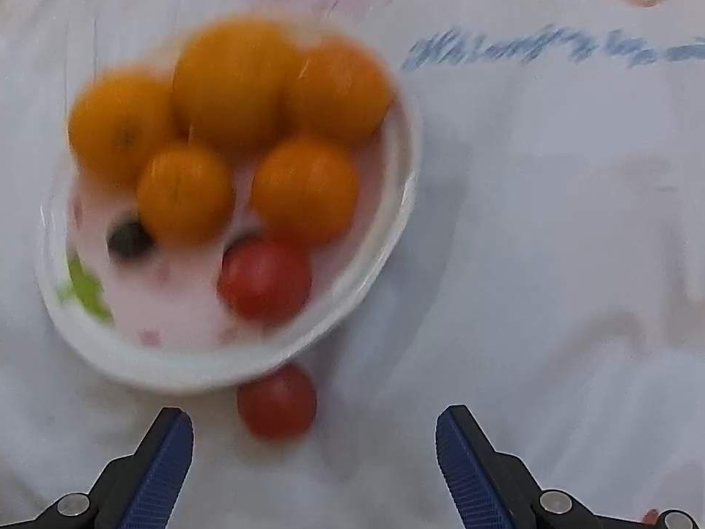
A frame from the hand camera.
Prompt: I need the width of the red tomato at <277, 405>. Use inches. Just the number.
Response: 1.2

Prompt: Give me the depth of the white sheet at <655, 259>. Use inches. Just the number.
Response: 5.5

